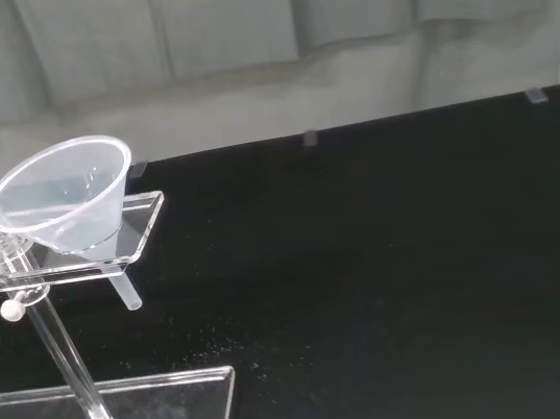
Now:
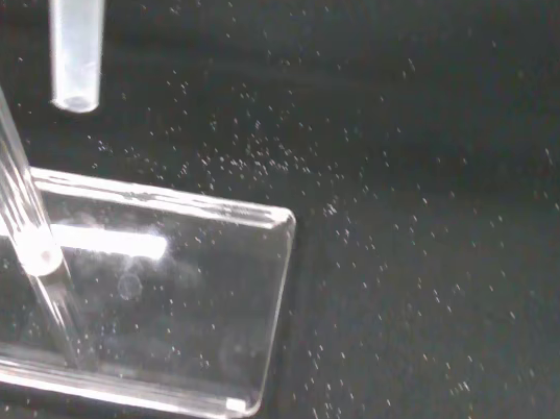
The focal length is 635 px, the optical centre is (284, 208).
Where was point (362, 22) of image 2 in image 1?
[272, 257]
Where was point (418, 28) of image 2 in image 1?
[304, 252]
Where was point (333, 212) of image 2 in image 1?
[256, 366]
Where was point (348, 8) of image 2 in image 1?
[264, 251]
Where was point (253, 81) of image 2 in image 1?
[211, 306]
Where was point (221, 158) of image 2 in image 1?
[194, 354]
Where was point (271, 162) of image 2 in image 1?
[221, 348]
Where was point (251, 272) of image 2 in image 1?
[212, 406]
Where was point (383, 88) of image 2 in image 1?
[283, 291]
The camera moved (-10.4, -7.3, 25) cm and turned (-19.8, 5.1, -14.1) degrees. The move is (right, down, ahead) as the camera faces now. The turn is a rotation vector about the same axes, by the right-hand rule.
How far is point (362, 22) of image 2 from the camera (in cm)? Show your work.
Same point in image 1: (272, 257)
Lens distortion: small
With the camera's turn undone = (272, 257) rotated by (19.8, -5.1, 14.1) degrees = (230, 23)
Disparity in x = 230 - 362 = -132 px
Pixels from centre = 230 - 284 = -54 px
Depth = (focal length · move right - pixels from centre · move ahead) / disparity = (635 · (-10.4) - (-54) · 25) / (-132) = (-6604 - (-1350)) / (-132) = -5254 / (-132) = 39.8 cm
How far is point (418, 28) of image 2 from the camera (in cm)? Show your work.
Same point in image 1: (304, 252)
Lens distortion: small
With the camera's turn undone = (304, 252) rotated by (19.8, -5.1, 14.1) degrees = (263, 27)
Disparity in x = 263 - 418 = -155 px
Pixels from centre = 263 - 284 = -21 px
Depth = (focal length · move right - pixels from centre · move ahead) / disparity = (635 · (-10.4) - (-21) · 25) / (-155) = (-6604 - (-525)) / (-155) = -6079 / (-155) = 39.2 cm
